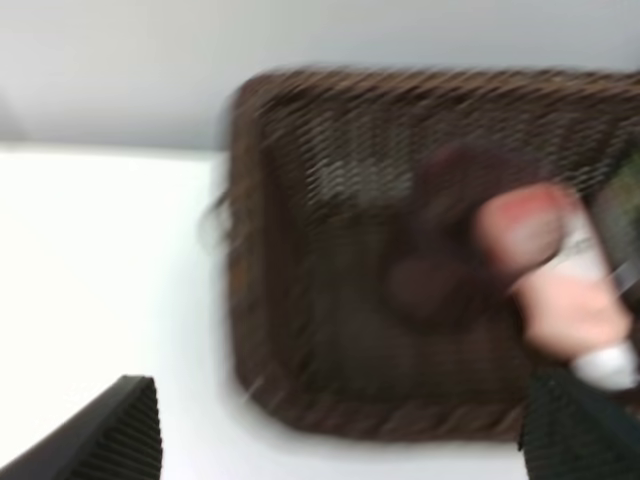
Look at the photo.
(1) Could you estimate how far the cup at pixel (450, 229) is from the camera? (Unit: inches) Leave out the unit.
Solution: 14.6
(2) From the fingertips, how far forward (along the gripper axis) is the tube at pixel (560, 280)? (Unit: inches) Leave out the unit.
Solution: 7.5
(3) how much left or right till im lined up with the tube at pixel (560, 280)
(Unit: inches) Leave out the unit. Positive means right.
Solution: +4.9
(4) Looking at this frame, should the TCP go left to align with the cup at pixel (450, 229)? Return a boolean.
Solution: False
